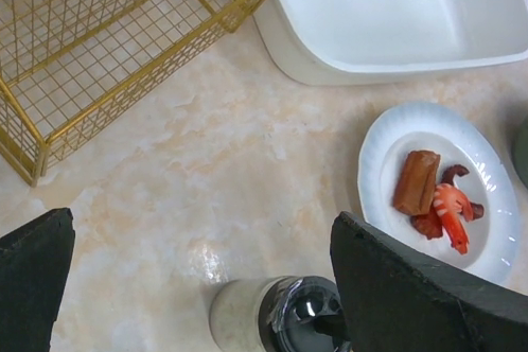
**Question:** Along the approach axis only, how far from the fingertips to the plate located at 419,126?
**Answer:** 0.265 meters

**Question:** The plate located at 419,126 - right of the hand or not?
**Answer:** yes

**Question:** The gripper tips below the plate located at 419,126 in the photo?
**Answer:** yes

